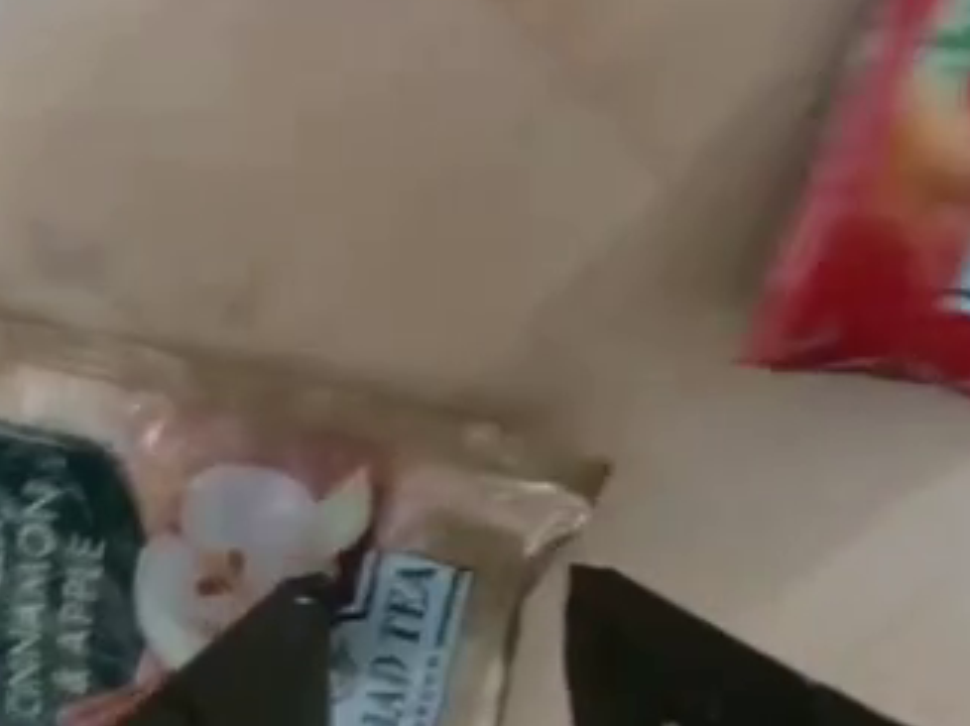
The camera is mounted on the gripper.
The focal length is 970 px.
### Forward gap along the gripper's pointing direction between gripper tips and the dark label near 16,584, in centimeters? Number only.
0.8

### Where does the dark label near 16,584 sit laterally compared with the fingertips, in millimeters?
left 51

